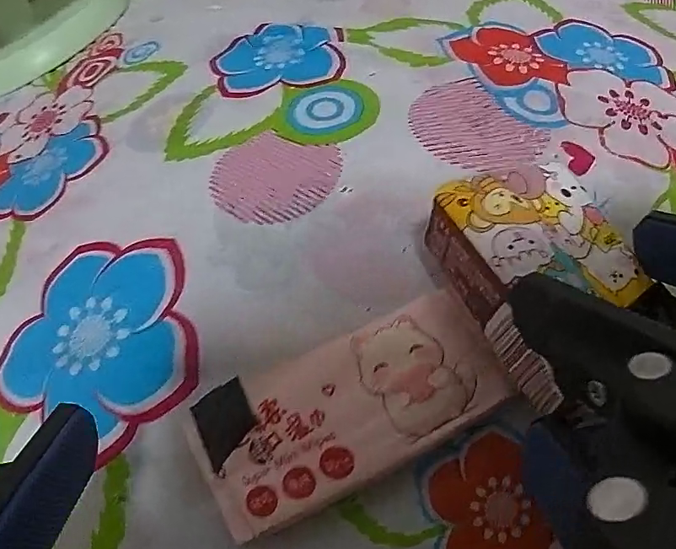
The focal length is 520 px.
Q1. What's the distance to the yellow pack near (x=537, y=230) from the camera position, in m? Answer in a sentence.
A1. Along the camera's viewing axis, the yellow pack near (x=537, y=230) is 0.136 m out.

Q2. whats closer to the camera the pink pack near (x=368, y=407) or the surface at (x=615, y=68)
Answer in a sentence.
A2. In the comparison between the pink pack near (x=368, y=407) and the surface at (x=615, y=68), the closer to the camera is the pink pack near (x=368, y=407).

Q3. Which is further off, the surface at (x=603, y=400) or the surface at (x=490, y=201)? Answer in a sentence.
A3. Depth comparison of the surface at (x=603, y=400) and the surface at (x=490, y=201): the farther is the surface at (x=490, y=201).

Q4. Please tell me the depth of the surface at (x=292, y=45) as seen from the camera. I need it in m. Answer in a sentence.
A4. Measured from the camera, the surface at (x=292, y=45) is 0.266 m away.

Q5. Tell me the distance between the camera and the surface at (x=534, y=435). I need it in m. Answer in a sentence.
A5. The estimated depth of the surface at (x=534, y=435) from the camera is 0.083 m.

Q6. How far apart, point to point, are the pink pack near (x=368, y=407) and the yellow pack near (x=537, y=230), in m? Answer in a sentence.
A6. The real-world distance between the pink pack near (x=368, y=407) and the yellow pack near (x=537, y=230) is approximately 0.066 m.

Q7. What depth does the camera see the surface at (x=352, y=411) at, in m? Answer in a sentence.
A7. Seen from the camera, the surface at (x=352, y=411) lies at a depth of 0.131 m.

